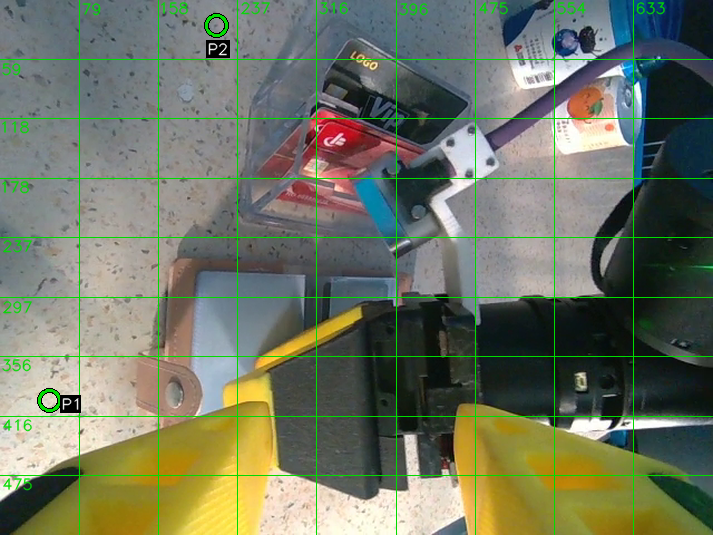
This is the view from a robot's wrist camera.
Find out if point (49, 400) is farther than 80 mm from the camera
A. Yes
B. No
A
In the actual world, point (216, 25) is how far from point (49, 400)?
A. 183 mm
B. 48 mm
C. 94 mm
A
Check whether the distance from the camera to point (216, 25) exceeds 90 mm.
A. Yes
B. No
A
